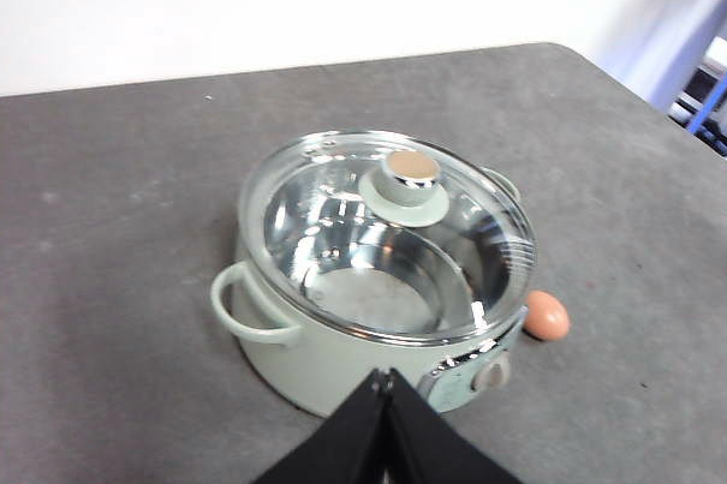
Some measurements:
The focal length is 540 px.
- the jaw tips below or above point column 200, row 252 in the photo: below
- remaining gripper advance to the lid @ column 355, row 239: 40 cm
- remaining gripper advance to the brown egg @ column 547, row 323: 38 cm
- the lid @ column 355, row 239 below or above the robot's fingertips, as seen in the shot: above
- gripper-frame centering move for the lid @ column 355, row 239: left: 3 cm / down: 8 cm
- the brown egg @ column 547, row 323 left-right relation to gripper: right
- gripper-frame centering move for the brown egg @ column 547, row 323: right: 16 cm / down: 16 cm
